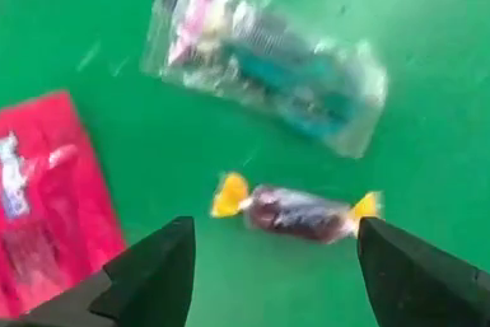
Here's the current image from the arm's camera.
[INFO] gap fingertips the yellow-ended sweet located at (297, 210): 0.04 m
